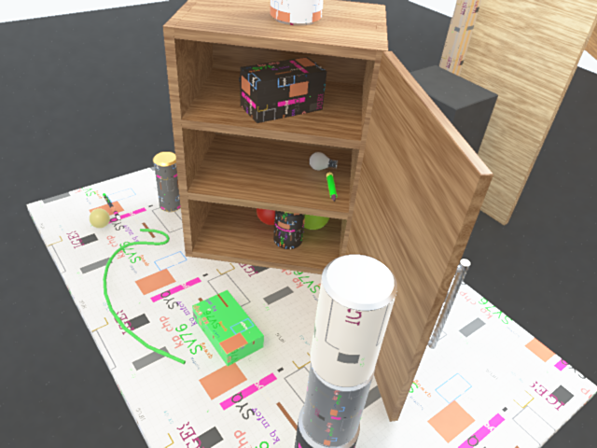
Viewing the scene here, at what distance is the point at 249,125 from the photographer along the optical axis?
33.09 inches

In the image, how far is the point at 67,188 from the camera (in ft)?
8.822

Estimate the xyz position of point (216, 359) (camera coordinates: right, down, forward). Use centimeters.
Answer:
(-14.0, 23.3, 85.7)

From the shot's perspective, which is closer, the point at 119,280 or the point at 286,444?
the point at 286,444

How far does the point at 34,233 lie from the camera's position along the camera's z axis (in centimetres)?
239.7

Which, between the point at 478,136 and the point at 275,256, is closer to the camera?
the point at 275,256

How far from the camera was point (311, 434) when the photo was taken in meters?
0.569

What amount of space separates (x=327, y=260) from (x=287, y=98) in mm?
357

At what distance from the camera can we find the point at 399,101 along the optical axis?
678mm

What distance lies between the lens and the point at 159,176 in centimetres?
108.7

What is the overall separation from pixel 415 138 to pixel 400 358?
1.041 feet

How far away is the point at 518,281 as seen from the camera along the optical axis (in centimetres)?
239.4

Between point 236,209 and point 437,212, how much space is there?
642mm

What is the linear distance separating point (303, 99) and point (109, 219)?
0.518 m

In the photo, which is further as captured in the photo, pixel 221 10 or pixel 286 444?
pixel 221 10

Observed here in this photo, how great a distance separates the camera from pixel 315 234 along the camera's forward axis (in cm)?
110.4

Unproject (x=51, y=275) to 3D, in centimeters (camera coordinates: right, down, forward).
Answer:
(-109.1, 22.9, 220.0)
